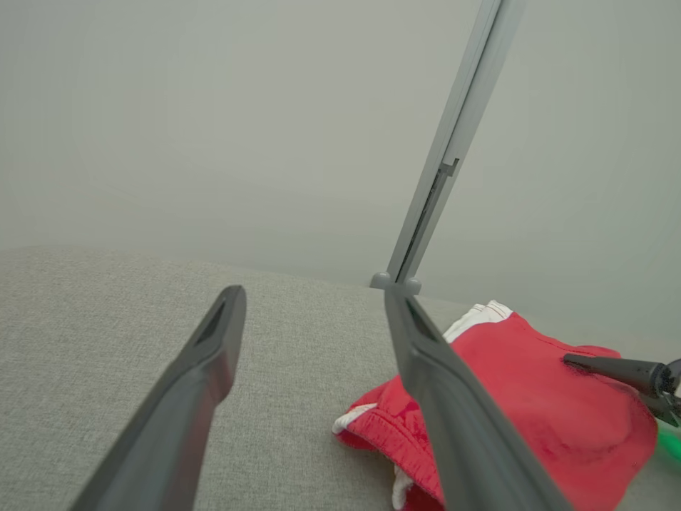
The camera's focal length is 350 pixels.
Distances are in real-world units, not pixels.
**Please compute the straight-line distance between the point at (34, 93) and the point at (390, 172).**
around 644 mm

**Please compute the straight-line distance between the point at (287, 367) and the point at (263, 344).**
around 31 mm

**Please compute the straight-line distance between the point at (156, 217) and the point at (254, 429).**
around 601 mm

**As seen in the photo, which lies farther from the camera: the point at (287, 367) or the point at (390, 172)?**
the point at (390, 172)

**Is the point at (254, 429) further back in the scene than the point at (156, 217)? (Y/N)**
N

